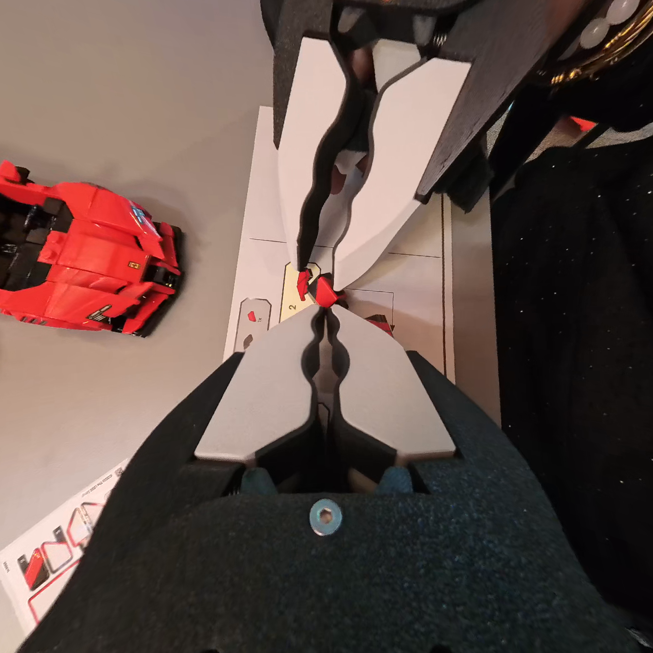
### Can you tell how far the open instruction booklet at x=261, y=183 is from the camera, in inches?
6.6 inches

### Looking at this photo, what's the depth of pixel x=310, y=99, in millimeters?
112 millimeters

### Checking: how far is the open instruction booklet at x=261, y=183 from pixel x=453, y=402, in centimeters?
16.1 centimeters

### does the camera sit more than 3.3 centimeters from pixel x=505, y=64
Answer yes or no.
Yes

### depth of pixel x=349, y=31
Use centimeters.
10.0 centimeters

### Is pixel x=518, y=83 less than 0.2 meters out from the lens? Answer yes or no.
Yes

